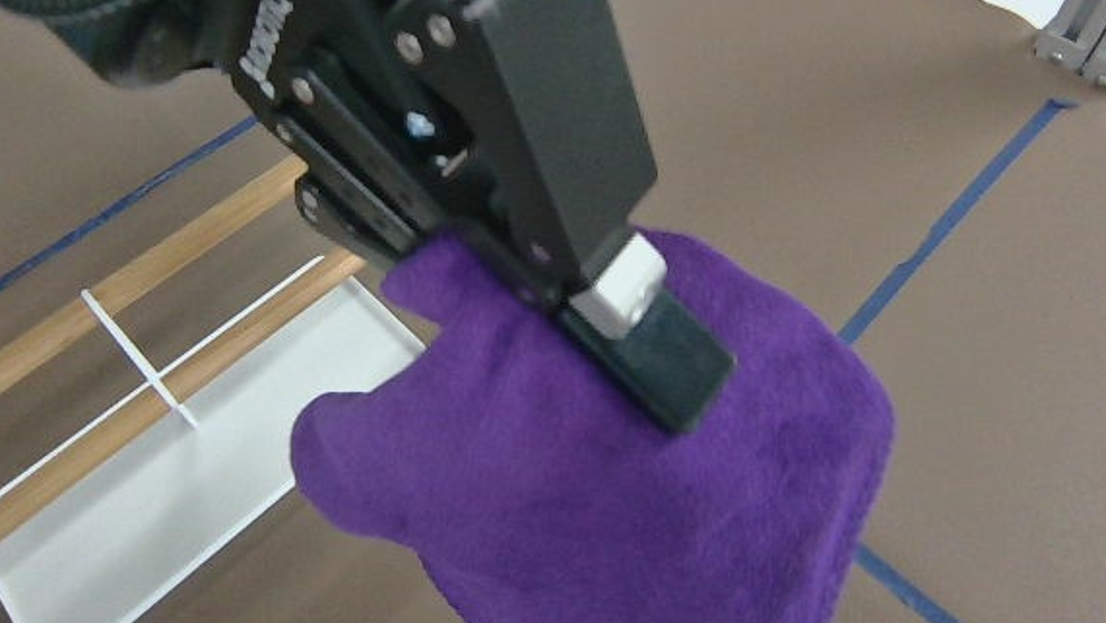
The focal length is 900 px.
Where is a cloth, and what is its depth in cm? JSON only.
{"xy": [616, 550], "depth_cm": 17.4}
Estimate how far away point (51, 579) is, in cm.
45.5
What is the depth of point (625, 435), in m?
0.170
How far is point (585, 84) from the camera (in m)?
0.149
